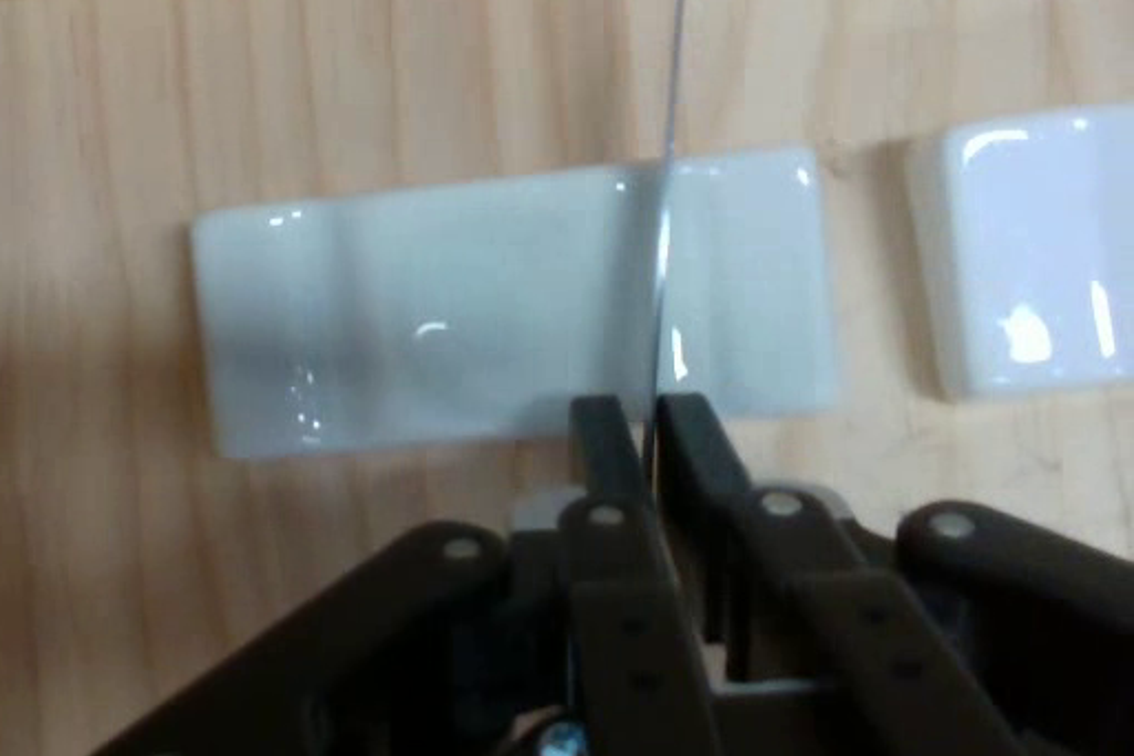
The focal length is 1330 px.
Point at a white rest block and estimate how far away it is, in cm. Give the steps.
Pixel: (1024, 200)
Edges: (1017, 118), (1050, 387)
Size in the image = sqrt((1050 - 1017)**2 + (387 - 118)**2) = 271 px
Physical size ~ 4.2 cm
Depth = focal length * physical size / size in the image = 1330 * 4.2 / 271 = 20.6 cm
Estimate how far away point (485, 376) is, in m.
0.217
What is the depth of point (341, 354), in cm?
22.0
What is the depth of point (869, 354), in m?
0.224
